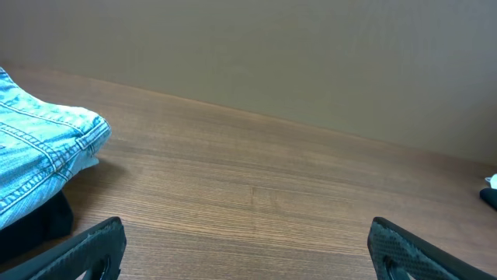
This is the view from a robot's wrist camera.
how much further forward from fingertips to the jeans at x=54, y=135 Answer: Roughly 0.163 meters
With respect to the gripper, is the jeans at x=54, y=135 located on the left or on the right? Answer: Left
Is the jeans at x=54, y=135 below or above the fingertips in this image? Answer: Above
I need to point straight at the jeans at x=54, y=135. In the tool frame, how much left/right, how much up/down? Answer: Left by 0.201 meters, then down by 0.037 meters
